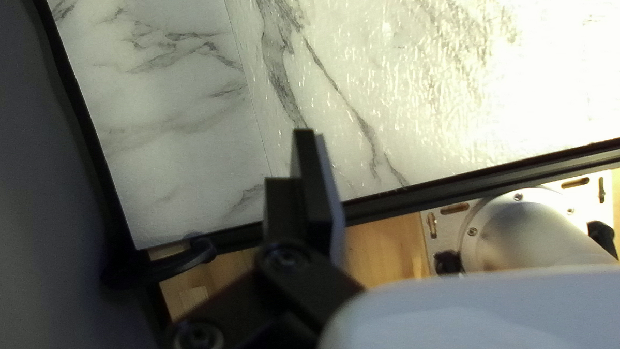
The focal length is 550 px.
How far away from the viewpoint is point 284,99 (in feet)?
1.760

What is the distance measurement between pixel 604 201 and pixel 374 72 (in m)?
0.266

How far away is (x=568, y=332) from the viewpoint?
7.8cm

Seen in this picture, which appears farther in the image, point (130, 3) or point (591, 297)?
point (130, 3)

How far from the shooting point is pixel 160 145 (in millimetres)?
542

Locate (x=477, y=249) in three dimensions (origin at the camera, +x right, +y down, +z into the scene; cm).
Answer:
(16.0, 7.2, 57.2)

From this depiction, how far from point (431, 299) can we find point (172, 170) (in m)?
0.495

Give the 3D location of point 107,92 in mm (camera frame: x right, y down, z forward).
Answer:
(-192, -78, 519)

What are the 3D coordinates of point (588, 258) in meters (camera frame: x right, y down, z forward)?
(0.212, 0.064, 0.465)

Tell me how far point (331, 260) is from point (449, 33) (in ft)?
1.488

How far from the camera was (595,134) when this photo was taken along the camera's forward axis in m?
0.575

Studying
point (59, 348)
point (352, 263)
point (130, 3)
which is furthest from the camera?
point (352, 263)

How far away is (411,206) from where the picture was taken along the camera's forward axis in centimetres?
57.7

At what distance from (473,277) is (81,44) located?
1.617 feet

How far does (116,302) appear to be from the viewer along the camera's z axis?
56.5cm

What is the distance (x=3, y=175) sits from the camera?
0.406 m

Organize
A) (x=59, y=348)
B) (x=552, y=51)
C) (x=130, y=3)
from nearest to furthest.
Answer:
(x=59, y=348)
(x=130, y=3)
(x=552, y=51)

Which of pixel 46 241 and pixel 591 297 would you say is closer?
pixel 591 297

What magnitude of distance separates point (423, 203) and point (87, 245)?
32.9 centimetres

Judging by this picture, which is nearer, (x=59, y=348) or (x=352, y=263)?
(x=59, y=348)

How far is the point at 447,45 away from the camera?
1.746 ft

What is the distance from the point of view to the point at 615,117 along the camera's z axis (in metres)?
0.570
